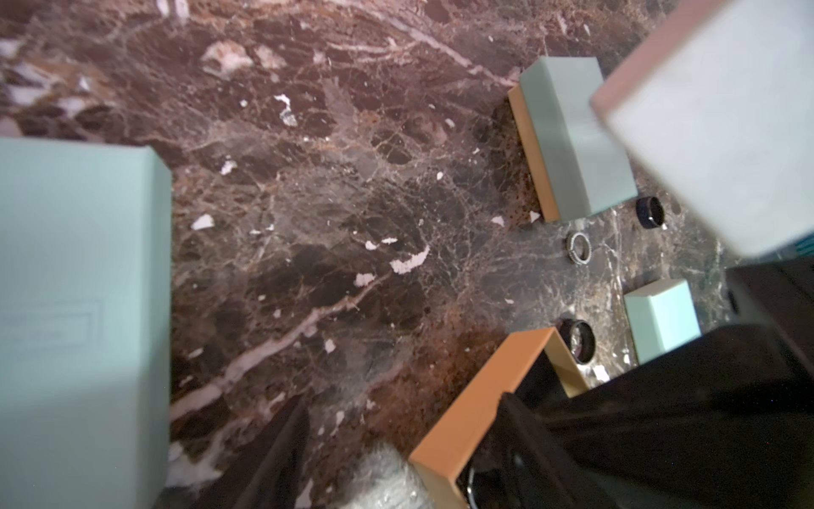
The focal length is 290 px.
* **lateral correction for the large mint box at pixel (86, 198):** 2.8 inches to the left
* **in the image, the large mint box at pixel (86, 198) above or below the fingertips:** above
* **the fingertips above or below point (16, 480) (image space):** above
